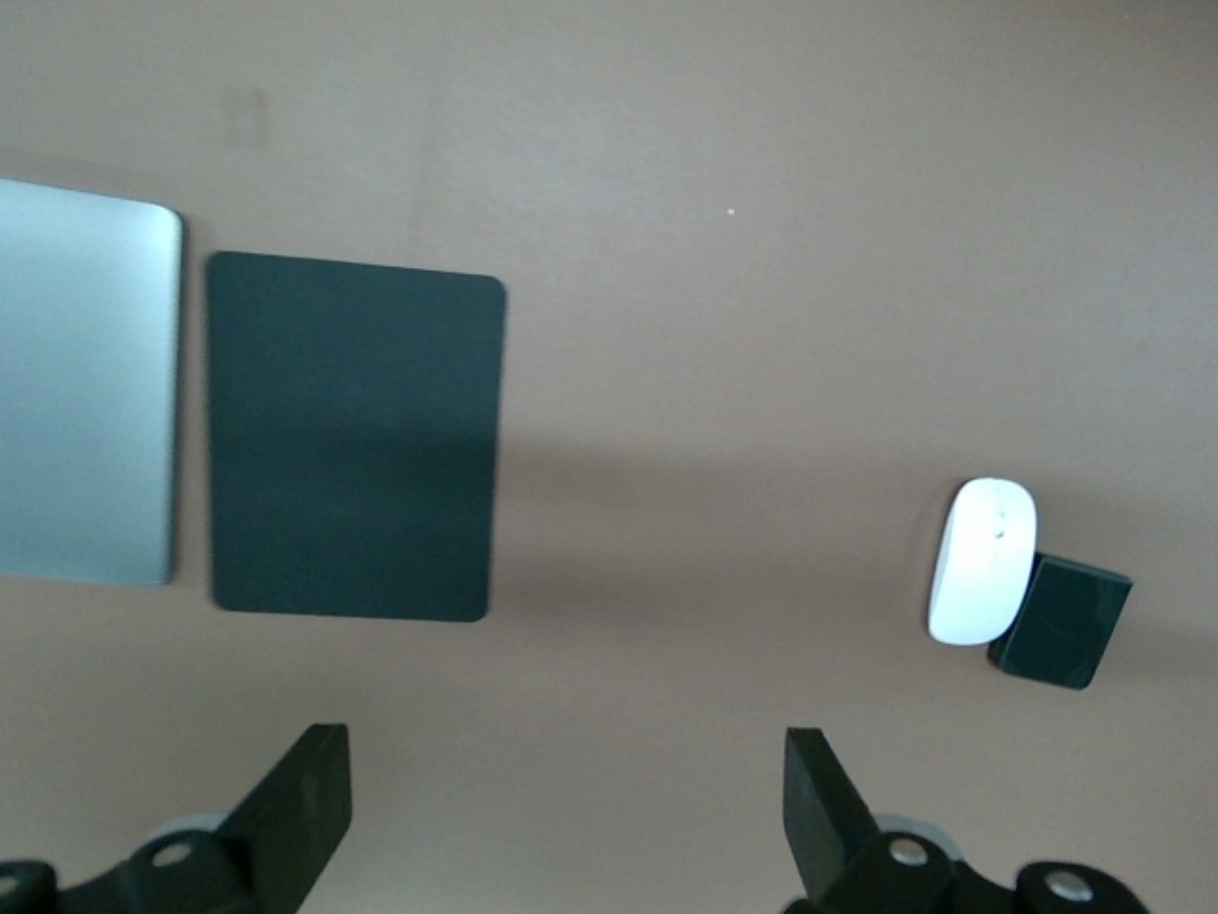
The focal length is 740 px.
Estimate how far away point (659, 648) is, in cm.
47.3
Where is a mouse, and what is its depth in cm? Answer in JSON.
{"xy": [984, 556], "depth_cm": 46.3}
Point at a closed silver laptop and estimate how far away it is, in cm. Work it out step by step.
Location: (86, 391)
Edges: (79, 579), (92, 195)
Size in the image = sqrt((92 - 79)^2 + (579 - 195)^2) = 384 px
Real size ≈ 21.1 cm
Distance = focal length * real size / size in the image = 740 * 21.1 / 384 = 40.7 cm
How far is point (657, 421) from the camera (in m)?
0.442
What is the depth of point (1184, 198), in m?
0.448
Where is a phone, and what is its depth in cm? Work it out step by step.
Location: (1060, 621)
Edges: (1034, 681), (1083, 565)
Size in the image = sqrt((1083 - 1034)^2 + (681 - 565)^2) = 126 px
Real size ≈ 8.5 cm
Distance = focal length * real size / size in the image = 740 * 8.5 / 126 = 49.9 cm
